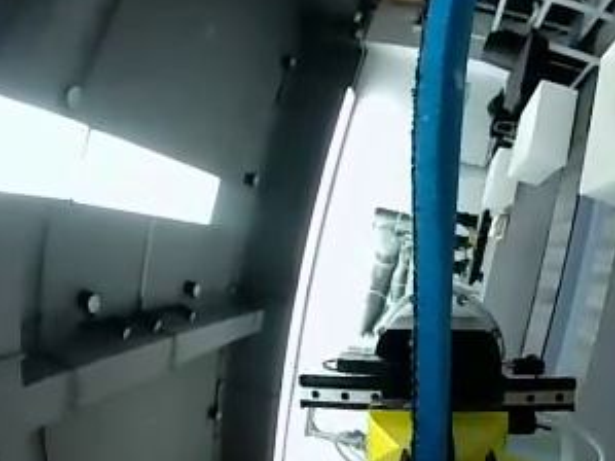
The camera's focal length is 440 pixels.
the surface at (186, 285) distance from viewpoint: 417.7 cm.
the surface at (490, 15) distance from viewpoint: 417.5 cm.
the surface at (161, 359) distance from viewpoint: 318.7 cm.
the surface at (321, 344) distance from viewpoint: 489.9 cm.
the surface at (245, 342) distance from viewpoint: 517.1 cm.
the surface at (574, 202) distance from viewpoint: 108.7 cm.
